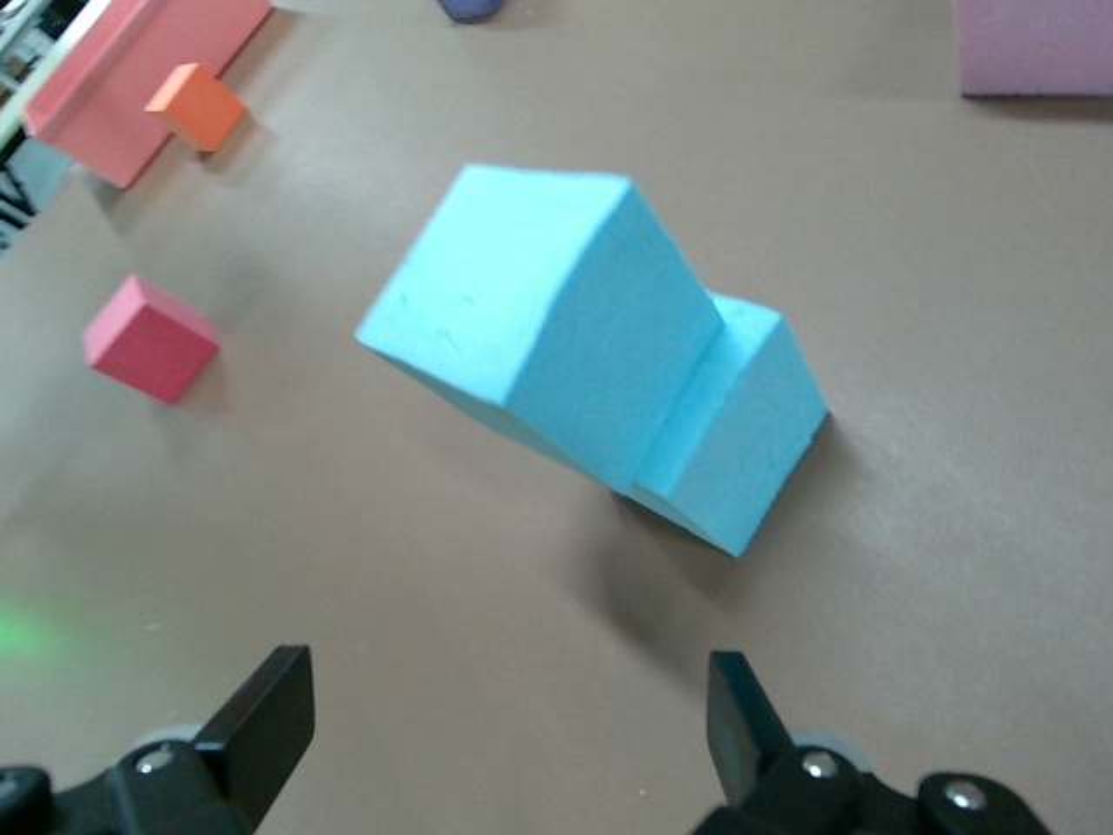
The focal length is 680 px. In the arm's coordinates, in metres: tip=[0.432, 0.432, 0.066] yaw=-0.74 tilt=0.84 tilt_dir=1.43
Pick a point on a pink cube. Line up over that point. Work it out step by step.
Pink cube: at (1021, 47)
Spot straight below the gripper: (647, 702)
Error right in the picture ~ 0.167 m
Error up in the picture ~ 0.193 m
Picture right, in the arm's axes = (cos(yaw), sin(yaw)) = (cos(-0.74), sin(-0.74)) = (0.738, -0.674)
Picture up, in the arm's axes = (-sin(yaw), cos(yaw)) = (0.674, 0.738)
Move = error right * picture right + error up * picture up = 0.167 * (0.738, -0.674) + 0.193 * (0.674, 0.738) = (0.253, 0.030) m
Target = tip + move = (0.432, 0.432) + (0.253, 0.030) = (0.685, 0.462) m
Length of the move = sqrt(0.253**2 + 0.030**2) = 0.255 m
Lined up before the move (within 0.02 m)? 0.255 >= 0.02, so no
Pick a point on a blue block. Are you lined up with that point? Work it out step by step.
Blue block: at (748, 416)
Spot straight below the gripper: (647, 702)
Error right in the picture ~ 0.057 m
Error up in the picture ~ 0.070 m
Picture right, in the arm's axes = (cos(yaw), sin(yaw)) = (cos(-0.74), sin(-0.74)) = (0.738, -0.674)
Picture up, in the arm's axes = (-sin(yaw), cos(yaw)) = (0.674, 0.738)
Move = error right * picture right + error up * picture up = 0.057 * (0.738, -0.674) + 0.070 * (0.674, 0.738) = (0.089, 0.013) m
Target = tip + move = (0.432, 0.432) + (0.089, 0.013) = (0.521, 0.445) m
Length of the move = sqrt(0.089**2 + 0.013**2) = 0.090 m
Lined up (within 0.02 m)? 0.090 >= 0.02, so no
